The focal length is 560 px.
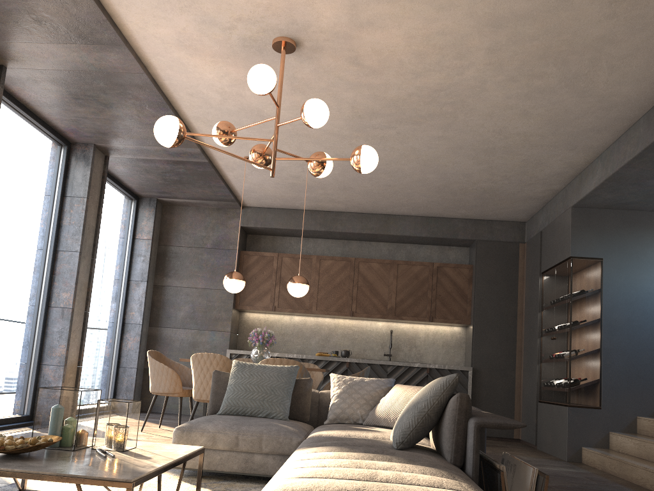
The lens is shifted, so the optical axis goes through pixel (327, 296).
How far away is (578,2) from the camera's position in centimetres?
340

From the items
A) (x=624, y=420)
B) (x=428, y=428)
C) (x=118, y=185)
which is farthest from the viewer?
(x=118, y=185)

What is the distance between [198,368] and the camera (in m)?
5.22

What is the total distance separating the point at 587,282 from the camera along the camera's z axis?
20.2ft

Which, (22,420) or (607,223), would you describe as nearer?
(22,420)

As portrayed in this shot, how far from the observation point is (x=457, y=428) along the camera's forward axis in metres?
2.75

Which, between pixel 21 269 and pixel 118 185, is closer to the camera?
pixel 21 269

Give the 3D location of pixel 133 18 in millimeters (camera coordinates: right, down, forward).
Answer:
(-1341, -1923, 3901)

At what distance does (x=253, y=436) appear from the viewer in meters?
3.55

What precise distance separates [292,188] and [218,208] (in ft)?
5.01

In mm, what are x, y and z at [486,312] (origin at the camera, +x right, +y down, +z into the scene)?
(2215, 218, 7838)

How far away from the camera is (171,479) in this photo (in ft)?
11.4

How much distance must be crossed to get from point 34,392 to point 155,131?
12.0ft

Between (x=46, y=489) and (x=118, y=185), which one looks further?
(x=118, y=185)

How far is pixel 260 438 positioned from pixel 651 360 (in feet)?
15.1

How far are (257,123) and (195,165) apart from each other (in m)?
2.70

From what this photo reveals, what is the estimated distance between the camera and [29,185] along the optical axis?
5.52 meters

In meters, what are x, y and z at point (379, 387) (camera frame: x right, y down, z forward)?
(0.40, 0.69, 4.28)

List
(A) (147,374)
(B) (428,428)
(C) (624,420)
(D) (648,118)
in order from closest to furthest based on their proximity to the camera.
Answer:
1. (B) (428,428)
2. (D) (648,118)
3. (C) (624,420)
4. (A) (147,374)

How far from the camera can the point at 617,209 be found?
624 cm

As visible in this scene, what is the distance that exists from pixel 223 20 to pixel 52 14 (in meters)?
1.16

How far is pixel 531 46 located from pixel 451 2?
0.75 meters

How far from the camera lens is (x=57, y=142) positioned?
19.5 feet
